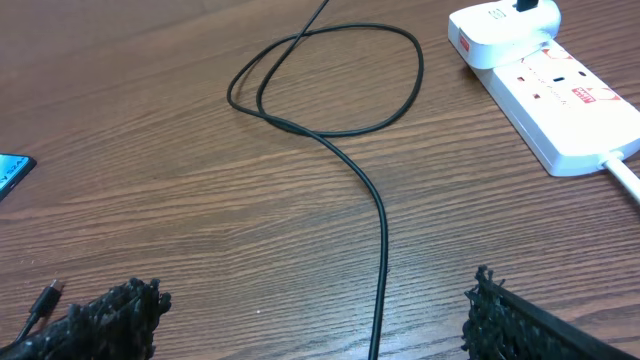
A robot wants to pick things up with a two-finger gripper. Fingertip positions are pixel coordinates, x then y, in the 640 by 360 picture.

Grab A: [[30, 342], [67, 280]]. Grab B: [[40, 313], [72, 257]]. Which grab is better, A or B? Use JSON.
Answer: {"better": "A", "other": "finger_hits_object"}

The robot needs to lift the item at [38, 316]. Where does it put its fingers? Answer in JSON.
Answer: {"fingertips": [[23, 310], [75, 308]]}

